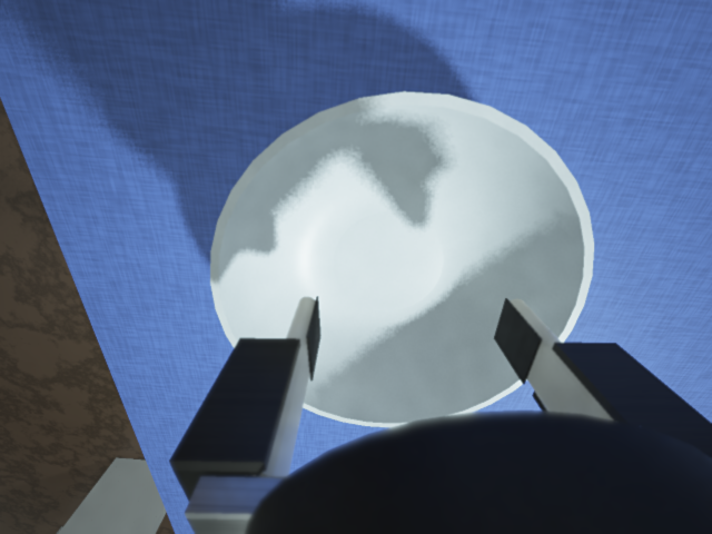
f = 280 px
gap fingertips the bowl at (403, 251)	4 centimeters.
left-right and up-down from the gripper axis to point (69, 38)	Left by 13 centimeters, then up by 9 centimeters.
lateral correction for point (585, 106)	Right.
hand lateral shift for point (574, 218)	Right by 5 centimeters.
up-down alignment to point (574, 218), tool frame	Up by 4 centimeters.
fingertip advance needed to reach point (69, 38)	5 centimeters.
